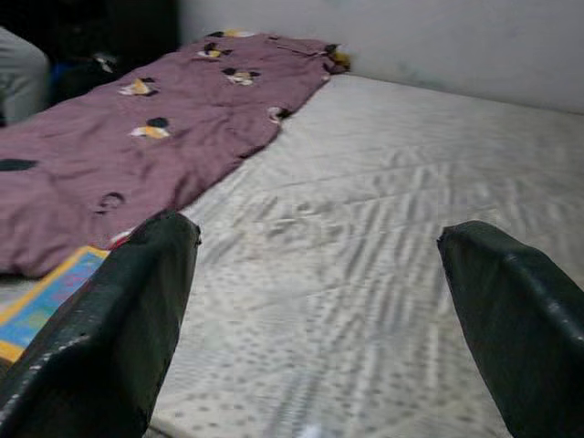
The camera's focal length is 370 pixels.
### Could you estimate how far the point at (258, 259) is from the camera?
~23.9 inches

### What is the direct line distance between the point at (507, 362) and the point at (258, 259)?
~21.4 inches

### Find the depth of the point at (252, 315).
~20.4 inches

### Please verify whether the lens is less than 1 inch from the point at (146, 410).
no

